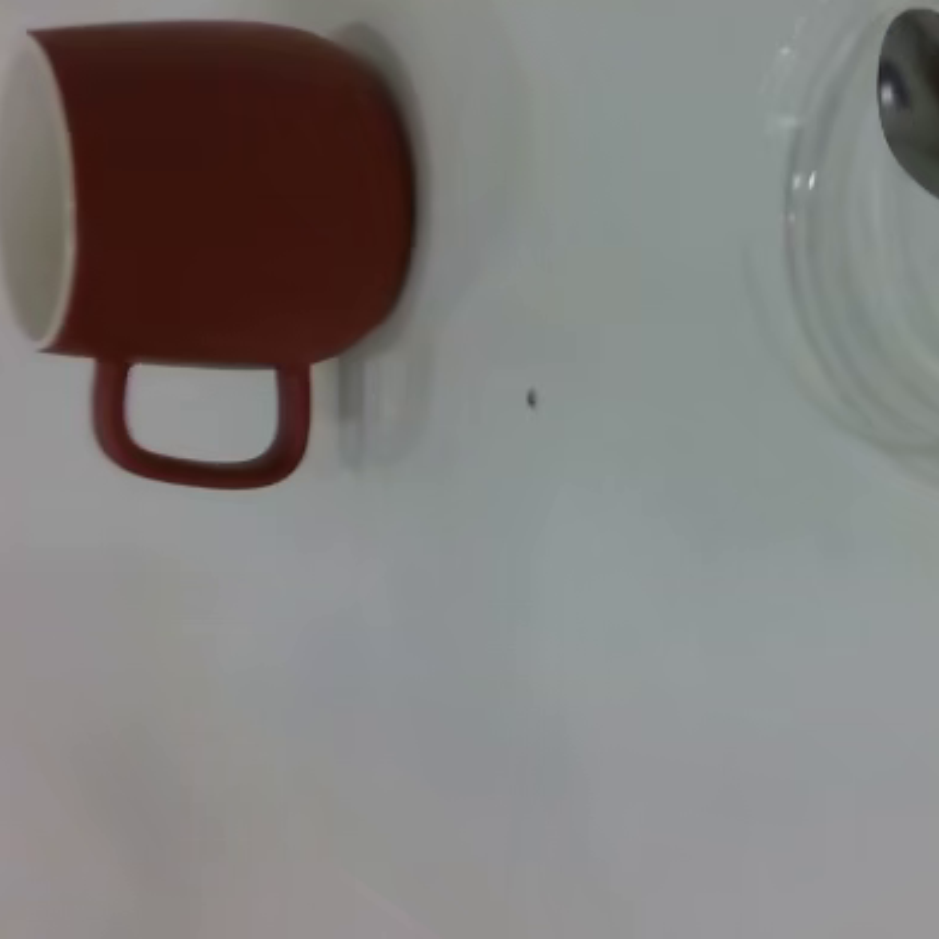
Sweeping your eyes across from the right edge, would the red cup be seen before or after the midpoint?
after
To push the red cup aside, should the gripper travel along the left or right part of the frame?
left
